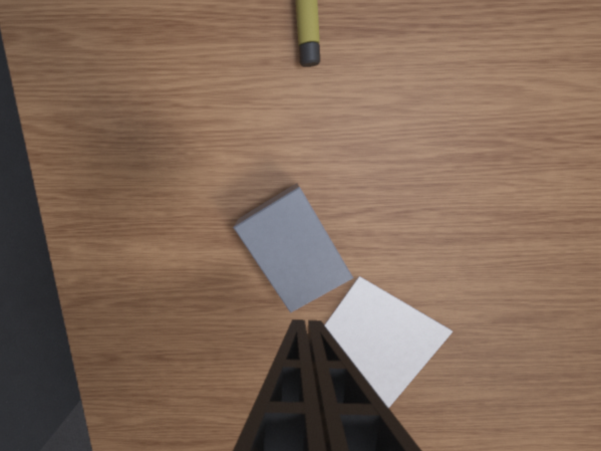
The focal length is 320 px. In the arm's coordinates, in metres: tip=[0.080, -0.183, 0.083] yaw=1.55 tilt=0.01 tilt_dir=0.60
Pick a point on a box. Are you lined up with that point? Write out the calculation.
Box: pixel (292, 248)
Spot straight below the gripper: (294, 267)
Error right in the picture ≈ -0.002 m
Error up in the picture ≈ 0.011 m
Picture right, in the arm's axes = (cos(yaw), sin(yaw)) = (cos(1.55), sin(1.55)) = (0.021, 1.000)
Picture up, in the arm's axes = (-sin(yaw), cos(yaw)) = (-1.000, 0.021)
Move = error right * picture right + error up * picture up = -0.002 * (0.021, 1.000) + 0.011 * (-1.000, 0.021) = (-0.011, -0.002) m
Goal = tip + move = (0.080, -0.183) + (-0.011, -0.002) = (0.069, -0.185) m
Distance to move = sqrt((-0.011)^2 + (-0.002)^2) = 0.011 m
Lined up (within 0.02 m)? 0.011 < 0.02, so yes
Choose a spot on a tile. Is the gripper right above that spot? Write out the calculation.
Tile: pixel (384, 336)
Spot straight below the gripper: (294, 267)
Error right in the picture ≈ 0.065 m
Error up in the picture ≈ -0.058 m
Picture right, in the arm's axes = (cos(yaw), sin(yaw)) = (cos(1.55), sin(1.55)) = (0.021, 1.000)
Picture up, in the arm's axes = (-sin(yaw), cos(yaw)) = (-1.000, 0.021)
Move = error right * picture right + error up * picture up = 0.065 * (0.021, 1.000) + (-0.058) * (-1.000, 0.021) = (0.059, 0.064) m
Goal = tip + move = (0.080, -0.183) + (0.059, 0.064) = (0.139, -0.119) m
Distance to move = sqrt(0.059^2 + 0.064^2) = 0.087 m
Lined up (within 0.02 m)? 0.087 >= 0.02, so no
